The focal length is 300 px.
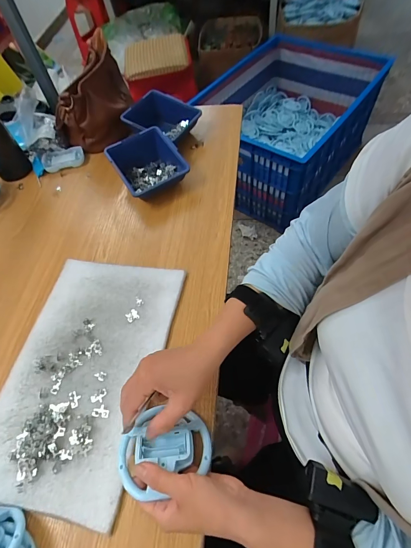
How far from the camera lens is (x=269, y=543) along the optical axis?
0.901 ft

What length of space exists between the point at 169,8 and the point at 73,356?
5.771ft

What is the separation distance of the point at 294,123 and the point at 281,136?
0.447 ft

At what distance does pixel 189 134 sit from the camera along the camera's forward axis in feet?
2.218

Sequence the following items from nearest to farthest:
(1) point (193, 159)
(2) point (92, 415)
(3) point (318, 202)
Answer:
1. (3) point (318, 202)
2. (2) point (92, 415)
3. (1) point (193, 159)

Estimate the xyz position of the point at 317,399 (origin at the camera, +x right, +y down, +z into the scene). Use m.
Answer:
(0.133, 0.150, 0.364)

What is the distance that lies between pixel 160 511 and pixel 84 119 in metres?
0.660

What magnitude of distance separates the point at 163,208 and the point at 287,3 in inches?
66.18

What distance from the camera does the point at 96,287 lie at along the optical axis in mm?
498

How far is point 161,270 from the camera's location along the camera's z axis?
0.503m

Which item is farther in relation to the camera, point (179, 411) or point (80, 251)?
point (80, 251)

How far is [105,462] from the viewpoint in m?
0.364

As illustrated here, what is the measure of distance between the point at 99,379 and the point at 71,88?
1.787ft

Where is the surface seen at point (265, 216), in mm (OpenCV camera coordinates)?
(274, -259, 1384)

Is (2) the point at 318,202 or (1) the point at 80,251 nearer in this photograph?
(2) the point at 318,202

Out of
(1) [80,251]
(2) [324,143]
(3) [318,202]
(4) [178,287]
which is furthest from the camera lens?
(2) [324,143]

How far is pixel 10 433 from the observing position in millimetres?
394

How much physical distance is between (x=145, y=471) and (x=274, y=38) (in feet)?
5.706

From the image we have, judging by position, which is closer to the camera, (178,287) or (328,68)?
(178,287)

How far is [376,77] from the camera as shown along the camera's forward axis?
123.9cm

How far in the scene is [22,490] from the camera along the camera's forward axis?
1.159 feet

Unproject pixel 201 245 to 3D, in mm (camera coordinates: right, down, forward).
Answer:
(-8, -50, 528)

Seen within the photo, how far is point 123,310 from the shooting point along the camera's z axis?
468 millimetres
